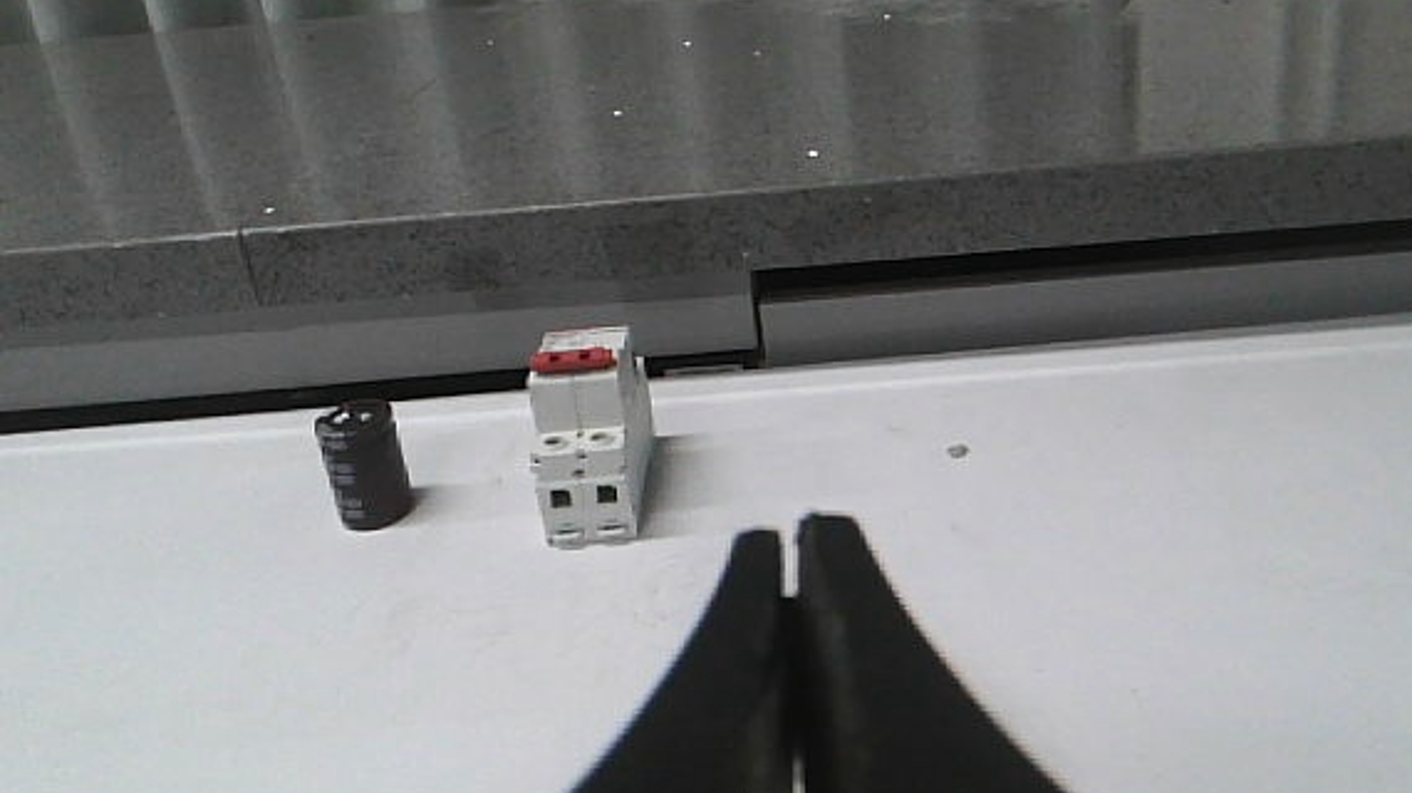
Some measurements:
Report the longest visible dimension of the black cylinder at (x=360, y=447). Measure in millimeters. I'd put the black cylinder at (x=360, y=447) at 52 millimeters.
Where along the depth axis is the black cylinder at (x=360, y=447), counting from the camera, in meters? It's roughly 0.486 meters from the lens.
